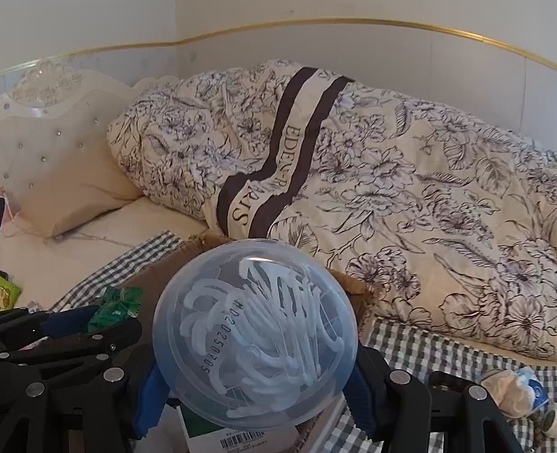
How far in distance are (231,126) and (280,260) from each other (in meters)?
0.755

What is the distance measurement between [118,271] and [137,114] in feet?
1.648

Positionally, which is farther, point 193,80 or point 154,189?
point 193,80

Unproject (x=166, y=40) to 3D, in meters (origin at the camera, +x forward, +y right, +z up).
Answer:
(1.309, -0.618, 1.096)

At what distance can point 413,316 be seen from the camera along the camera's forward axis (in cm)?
37.0

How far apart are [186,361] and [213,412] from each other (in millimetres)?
20

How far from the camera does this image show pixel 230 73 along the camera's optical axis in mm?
854

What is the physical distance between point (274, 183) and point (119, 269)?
1.261ft

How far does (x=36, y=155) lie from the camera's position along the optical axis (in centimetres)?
80.3

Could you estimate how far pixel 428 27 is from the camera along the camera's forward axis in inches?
30.74

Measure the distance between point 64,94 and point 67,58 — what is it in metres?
0.209

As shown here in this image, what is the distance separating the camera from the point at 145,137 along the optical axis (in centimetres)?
69.7

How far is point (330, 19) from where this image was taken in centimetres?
96.0

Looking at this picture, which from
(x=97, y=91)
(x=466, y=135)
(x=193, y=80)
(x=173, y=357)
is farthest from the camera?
(x=97, y=91)

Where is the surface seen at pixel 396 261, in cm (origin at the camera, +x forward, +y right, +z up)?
(40.9, 18.1, -5.1)

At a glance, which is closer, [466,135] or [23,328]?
[23,328]

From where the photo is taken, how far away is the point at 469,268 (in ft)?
1.187

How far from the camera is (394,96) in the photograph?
2.229 feet

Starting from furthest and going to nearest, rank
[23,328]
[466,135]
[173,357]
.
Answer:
[466,135], [23,328], [173,357]

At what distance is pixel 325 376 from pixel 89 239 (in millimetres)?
710

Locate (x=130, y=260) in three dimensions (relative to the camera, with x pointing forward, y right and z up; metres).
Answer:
(0.511, -0.293, -0.064)

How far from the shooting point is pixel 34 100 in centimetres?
75.2

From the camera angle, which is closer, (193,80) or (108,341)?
(108,341)
